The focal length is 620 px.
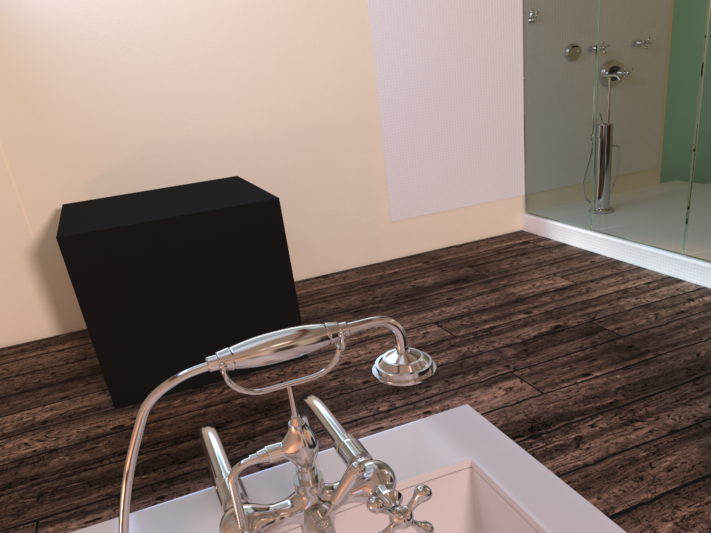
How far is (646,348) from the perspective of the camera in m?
2.63

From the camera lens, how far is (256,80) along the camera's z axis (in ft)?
11.4

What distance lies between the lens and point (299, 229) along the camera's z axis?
3.84m

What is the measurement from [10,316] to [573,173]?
11.2 ft

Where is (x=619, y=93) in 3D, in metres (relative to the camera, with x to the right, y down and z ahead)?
(1.46, -1.10, 3.41)

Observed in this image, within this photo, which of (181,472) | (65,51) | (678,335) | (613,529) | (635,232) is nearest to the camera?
(613,529)

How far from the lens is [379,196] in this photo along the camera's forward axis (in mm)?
3981

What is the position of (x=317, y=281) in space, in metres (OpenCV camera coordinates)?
(-0.24, -0.06, 3.90)

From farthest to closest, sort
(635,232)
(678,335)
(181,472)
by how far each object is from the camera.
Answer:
(635,232) > (678,335) > (181,472)

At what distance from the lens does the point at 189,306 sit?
8.47 ft

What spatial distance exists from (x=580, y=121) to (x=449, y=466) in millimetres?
3287

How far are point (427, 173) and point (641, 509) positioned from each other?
271 centimetres

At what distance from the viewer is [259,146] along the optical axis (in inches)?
141

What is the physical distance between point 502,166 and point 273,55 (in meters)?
1.74

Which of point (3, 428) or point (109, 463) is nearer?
point (109, 463)

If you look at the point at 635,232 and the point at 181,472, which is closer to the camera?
the point at 181,472

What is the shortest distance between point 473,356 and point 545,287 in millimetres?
907

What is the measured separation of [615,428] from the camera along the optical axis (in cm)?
213

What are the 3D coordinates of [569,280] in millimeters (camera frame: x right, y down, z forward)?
(1205, -62, 3472)

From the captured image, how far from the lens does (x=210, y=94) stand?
11.2 ft

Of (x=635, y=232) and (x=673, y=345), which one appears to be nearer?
(x=673, y=345)

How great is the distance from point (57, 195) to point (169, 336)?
124 cm

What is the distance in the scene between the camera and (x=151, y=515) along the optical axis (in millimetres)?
942
